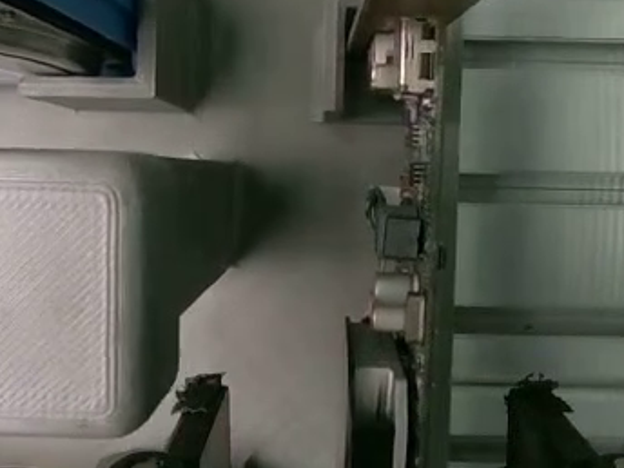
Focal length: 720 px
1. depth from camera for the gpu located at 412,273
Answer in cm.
I'd say 13.6 centimeters.
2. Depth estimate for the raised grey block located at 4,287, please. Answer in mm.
Maybe 69 millimeters.
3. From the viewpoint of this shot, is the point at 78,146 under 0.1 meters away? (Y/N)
N
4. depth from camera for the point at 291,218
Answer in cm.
It's about 20.9 centimeters away.
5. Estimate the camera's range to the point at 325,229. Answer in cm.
20.9 centimeters.
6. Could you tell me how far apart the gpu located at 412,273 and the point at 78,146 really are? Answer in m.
My estimate is 0.118 meters.
